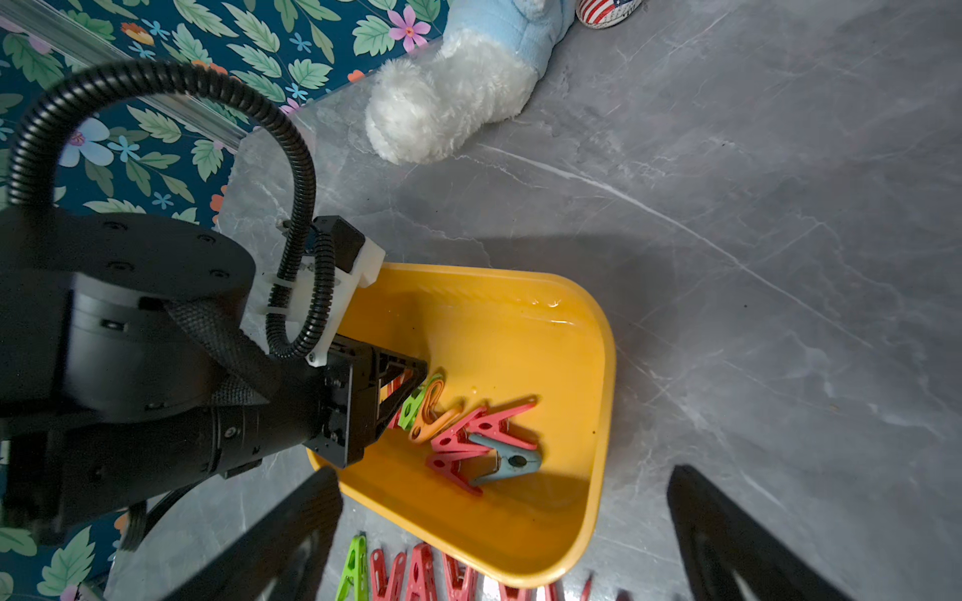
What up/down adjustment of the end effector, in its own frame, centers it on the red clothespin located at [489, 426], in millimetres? It's 119 millimetres down.
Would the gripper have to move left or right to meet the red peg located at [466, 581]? That's left.
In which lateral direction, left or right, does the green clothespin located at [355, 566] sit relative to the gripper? Left, judging by the image.
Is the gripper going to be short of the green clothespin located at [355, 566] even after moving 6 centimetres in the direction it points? Yes
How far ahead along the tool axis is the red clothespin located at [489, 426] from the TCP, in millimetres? About 132 millimetres along the axis.
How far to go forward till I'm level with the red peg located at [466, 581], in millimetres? That'd be 67 millimetres.
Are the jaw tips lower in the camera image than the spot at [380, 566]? No.
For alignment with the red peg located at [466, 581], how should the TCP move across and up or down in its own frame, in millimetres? The gripper should go 20 millimetres left and 192 millimetres down.
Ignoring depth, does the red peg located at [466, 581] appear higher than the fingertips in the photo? No.
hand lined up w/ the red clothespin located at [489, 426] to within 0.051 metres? No
